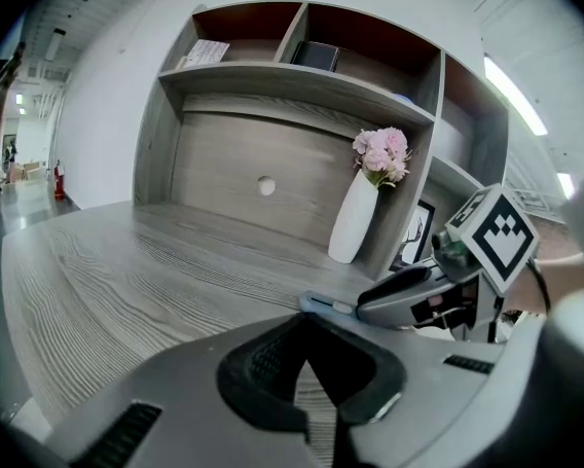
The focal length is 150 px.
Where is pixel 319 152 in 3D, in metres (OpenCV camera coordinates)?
(0.064, -0.198, 0.350)

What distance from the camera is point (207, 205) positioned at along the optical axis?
0.419 meters

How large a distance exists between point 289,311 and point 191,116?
21.53 inches

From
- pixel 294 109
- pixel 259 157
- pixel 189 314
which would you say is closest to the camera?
pixel 189 314

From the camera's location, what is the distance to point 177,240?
0.236 metres

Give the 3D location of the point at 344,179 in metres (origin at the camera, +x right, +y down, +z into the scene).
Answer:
(0.129, -0.135, 0.357)

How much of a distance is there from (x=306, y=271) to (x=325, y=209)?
187 mm

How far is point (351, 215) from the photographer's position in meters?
0.301

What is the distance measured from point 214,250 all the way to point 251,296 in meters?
0.118

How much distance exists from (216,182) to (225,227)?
0.151 metres

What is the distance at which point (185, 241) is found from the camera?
0.241 m

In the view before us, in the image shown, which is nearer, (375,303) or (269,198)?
(375,303)

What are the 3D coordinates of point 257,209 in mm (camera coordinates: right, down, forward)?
(-92, -66, 408)

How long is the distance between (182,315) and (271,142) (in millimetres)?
388

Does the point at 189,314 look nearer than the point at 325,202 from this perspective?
Yes

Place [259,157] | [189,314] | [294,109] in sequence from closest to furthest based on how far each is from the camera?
[189,314]
[294,109]
[259,157]

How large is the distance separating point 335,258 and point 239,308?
0.239 metres

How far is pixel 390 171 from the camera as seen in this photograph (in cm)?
24.4

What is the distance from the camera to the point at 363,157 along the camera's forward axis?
11.22 inches

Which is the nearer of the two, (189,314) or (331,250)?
(189,314)

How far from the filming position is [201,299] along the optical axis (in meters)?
0.145

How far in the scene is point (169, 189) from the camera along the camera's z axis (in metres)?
0.405

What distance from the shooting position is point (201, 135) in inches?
14.33
